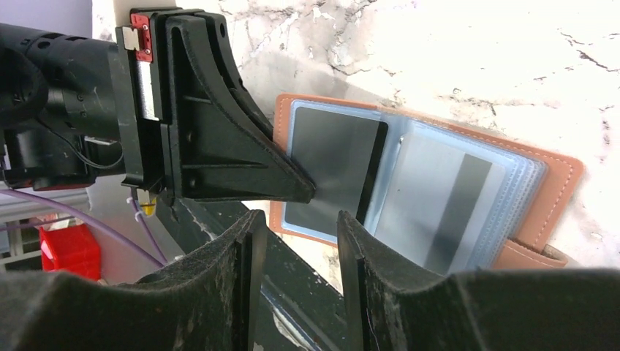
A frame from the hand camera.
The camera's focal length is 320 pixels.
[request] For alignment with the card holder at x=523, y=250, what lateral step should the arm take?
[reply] Right by 10.2 cm.
